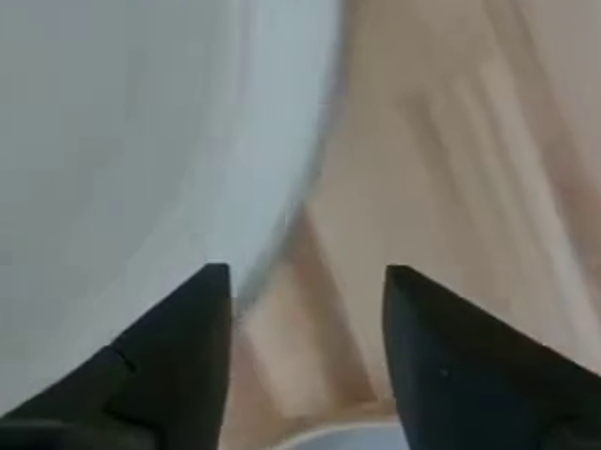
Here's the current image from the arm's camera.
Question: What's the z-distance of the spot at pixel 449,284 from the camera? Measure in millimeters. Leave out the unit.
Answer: 255

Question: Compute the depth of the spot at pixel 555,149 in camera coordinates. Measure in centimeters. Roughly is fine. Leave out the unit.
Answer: 23

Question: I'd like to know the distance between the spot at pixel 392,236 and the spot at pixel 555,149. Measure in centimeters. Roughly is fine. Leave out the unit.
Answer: 7

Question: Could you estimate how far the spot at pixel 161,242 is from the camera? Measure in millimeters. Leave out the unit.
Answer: 270

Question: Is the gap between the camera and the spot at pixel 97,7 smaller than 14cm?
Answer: No

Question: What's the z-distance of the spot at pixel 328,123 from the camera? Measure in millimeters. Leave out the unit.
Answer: 250

